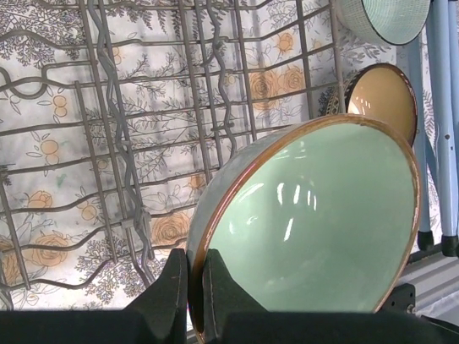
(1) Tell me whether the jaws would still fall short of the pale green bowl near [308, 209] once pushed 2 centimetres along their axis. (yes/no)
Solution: Yes.
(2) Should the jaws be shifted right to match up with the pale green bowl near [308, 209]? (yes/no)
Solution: Yes.
